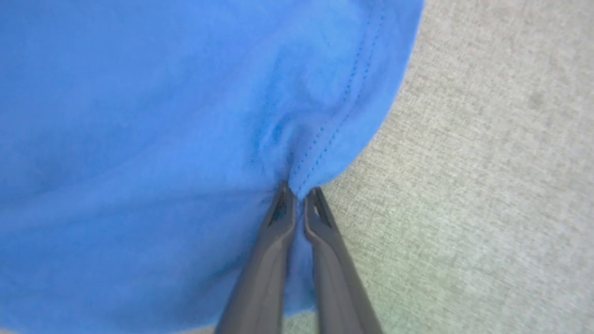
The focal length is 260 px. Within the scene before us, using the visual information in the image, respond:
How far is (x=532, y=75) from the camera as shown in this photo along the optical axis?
105 mm

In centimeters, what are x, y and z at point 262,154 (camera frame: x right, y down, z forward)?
(-1.2, -0.5, 9.4)

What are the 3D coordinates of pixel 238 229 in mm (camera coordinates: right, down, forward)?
(-21, 23, 92)

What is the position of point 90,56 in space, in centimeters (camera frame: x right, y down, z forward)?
(-7.8, -4.2, 9.2)

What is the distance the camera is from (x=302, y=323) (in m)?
0.09

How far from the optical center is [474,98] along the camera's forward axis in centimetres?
10.2

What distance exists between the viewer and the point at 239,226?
9.2cm

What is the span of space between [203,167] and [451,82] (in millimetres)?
101

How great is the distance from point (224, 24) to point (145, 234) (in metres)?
0.08

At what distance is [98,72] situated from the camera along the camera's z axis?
9.2 cm

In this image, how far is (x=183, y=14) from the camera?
0.09 meters

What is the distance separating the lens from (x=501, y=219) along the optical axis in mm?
100

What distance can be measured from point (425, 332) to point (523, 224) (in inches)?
2.26

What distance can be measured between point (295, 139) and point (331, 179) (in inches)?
0.79

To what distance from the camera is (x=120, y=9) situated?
3.62 inches

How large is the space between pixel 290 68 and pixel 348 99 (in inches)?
0.96

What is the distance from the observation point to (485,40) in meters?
0.10
